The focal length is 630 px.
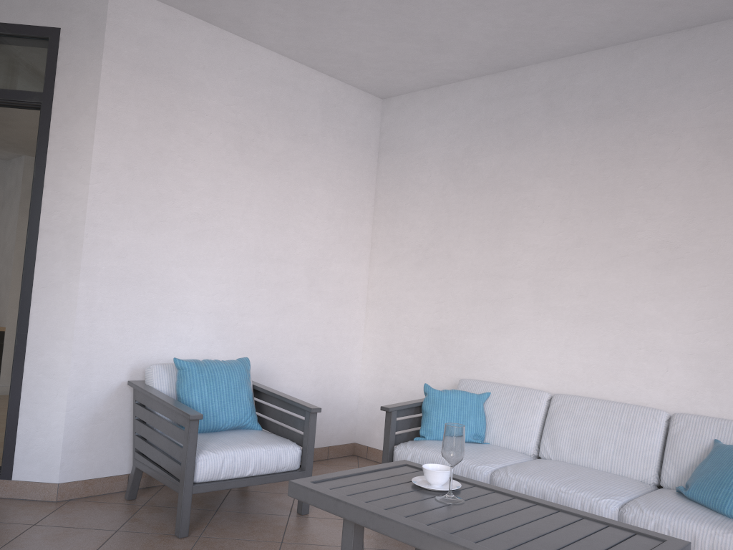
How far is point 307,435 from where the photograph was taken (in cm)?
355

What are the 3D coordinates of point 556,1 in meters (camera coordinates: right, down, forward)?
(1.03, -1.47, 3.43)

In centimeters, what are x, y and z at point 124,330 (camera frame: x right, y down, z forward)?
(-140, 32, 368)

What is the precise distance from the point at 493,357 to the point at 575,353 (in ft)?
1.92

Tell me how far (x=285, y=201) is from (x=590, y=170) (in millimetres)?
2057

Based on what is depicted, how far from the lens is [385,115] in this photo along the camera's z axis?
5.19m

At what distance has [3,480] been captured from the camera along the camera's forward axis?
342 centimetres

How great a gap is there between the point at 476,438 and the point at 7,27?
3.59 meters

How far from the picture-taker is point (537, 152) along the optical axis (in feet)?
13.8

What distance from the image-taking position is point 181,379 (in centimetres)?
357

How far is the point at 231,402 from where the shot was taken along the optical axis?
11.9ft

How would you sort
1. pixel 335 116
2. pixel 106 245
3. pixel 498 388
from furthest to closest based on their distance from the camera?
pixel 335 116 → pixel 498 388 → pixel 106 245

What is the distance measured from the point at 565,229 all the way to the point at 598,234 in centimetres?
21

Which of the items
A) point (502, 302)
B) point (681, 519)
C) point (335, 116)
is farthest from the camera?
point (335, 116)

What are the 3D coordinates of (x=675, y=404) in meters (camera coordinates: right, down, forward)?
(1.69, 0.71, 3.47)

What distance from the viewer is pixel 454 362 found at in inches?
177

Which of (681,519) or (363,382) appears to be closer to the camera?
(681,519)

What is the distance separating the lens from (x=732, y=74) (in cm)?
343

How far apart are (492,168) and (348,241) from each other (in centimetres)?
125

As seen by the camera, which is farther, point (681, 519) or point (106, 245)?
point (106, 245)

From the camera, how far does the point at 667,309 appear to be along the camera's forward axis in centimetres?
355

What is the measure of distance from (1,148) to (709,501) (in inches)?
286

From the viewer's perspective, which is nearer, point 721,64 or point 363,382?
point 721,64
